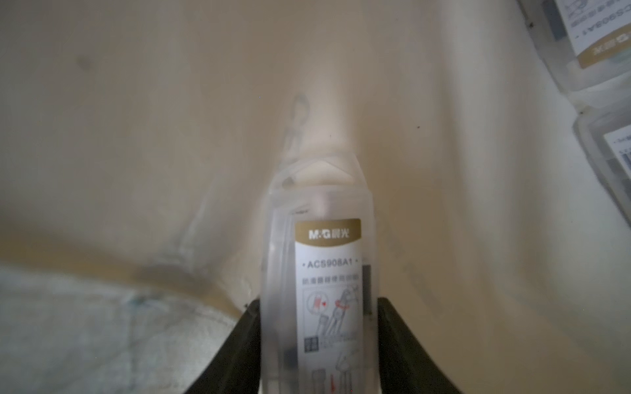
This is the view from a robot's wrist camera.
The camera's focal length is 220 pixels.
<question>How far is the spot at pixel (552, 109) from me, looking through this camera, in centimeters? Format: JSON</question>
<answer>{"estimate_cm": 14}</answer>
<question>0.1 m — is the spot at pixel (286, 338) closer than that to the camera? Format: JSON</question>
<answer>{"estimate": true}</answer>
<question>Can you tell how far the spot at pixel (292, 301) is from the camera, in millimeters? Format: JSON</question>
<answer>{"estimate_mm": 84}</answer>
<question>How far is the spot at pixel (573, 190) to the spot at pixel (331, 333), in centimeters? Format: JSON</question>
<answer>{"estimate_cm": 20}</answer>
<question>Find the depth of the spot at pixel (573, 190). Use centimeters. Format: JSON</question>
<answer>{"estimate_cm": 16}</answer>
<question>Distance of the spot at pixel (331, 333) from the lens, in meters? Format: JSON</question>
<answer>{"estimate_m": 0.08}</answer>
